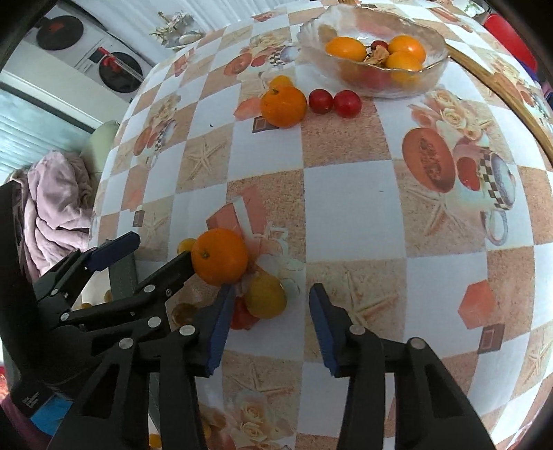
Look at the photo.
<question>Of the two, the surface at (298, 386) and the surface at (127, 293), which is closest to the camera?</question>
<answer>the surface at (298, 386)</answer>
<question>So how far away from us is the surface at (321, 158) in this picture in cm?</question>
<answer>around 14.0 cm</answer>
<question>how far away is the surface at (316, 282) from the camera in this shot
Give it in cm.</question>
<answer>around 12.7 cm</answer>
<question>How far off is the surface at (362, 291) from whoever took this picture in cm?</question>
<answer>around 11.5 cm</answer>
